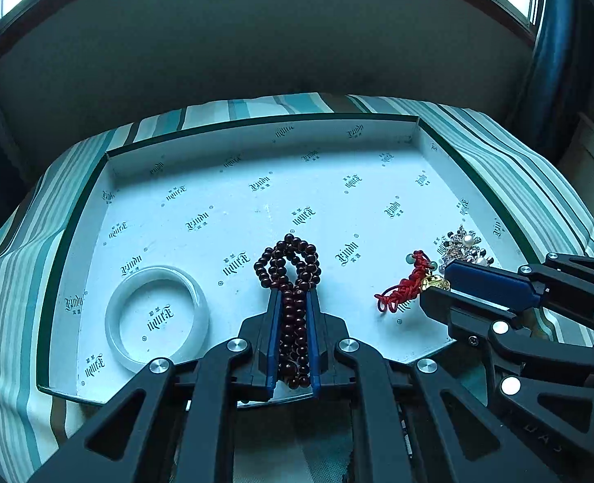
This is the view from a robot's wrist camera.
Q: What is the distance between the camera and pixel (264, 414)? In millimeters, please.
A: Roughly 103 mm.
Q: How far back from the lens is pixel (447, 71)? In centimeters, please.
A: The depth is 58.4 cm.
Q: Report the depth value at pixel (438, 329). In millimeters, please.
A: Around 130 mm.
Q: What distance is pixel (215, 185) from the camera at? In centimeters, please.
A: Pixel (215, 185) sits about 19.8 cm away.
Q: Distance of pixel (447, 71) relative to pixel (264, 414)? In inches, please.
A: Roughly 38.0 in.
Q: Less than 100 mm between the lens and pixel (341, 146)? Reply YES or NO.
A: NO
